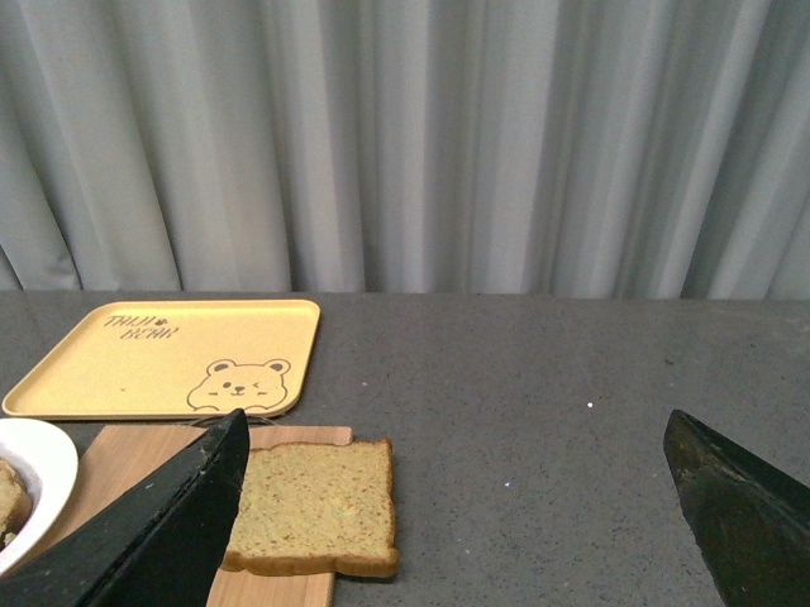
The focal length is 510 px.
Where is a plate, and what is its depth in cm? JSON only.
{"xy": [41, 452], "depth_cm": 42.3}
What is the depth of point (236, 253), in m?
0.71
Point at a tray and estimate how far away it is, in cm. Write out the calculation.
Position in the image: (139, 359)
Opposite edges: (41, 361), (308, 357)
Size in the image = sqrt((308 - 41)^2 + (361 - 357)^2) = 267 px
Physical size ≈ 30.7 cm
Depth = focal length * physical size / size in the image = 510 * 30.7 / 267 = 58.6 cm
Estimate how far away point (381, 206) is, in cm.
71.8
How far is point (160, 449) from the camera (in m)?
0.45
